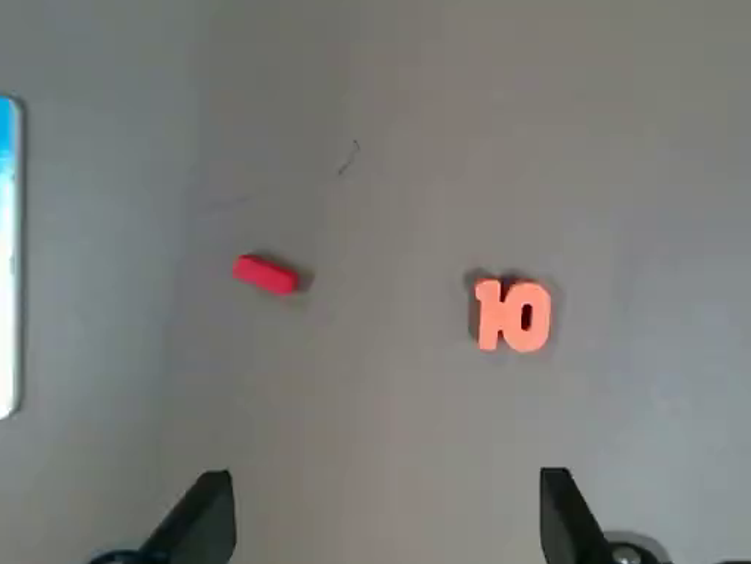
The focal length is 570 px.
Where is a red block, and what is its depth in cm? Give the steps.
Location: (252, 270)
Endpoints: (234, 263), (296, 285)
Apparent size = √((296 - 234)² + (285 - 263)²) = 66 px
Actual size ≈ 3.5 cm
Distance from the camera = focal length · actual size / apparent size = 570 · 3.5 / 66 = 30.2 cm
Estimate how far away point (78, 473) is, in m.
0.325
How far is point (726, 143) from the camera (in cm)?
29.1
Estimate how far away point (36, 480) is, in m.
0.327
